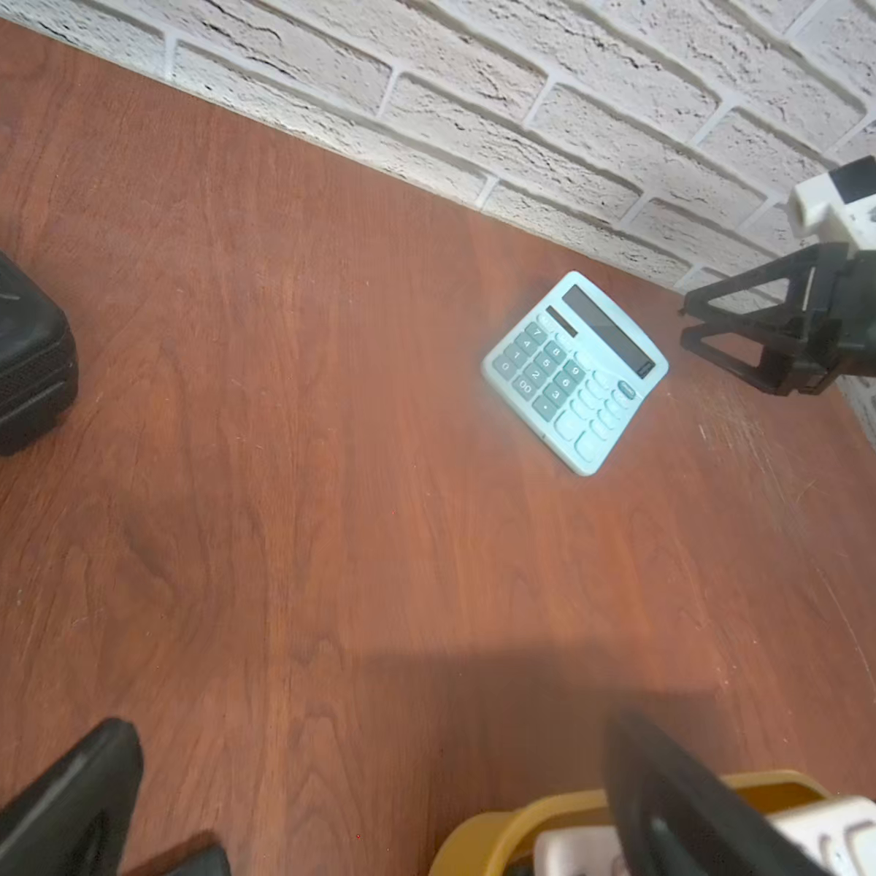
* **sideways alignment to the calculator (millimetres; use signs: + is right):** +169
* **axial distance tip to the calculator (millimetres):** 332
